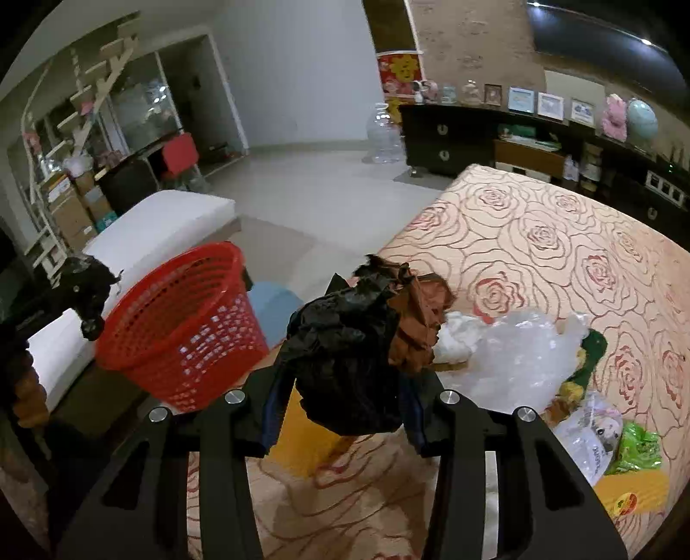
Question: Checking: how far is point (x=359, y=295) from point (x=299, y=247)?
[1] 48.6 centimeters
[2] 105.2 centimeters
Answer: 2

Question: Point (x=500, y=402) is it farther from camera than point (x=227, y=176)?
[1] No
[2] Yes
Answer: 1

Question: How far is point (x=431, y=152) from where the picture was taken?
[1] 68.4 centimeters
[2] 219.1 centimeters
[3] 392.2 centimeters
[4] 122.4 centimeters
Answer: 4

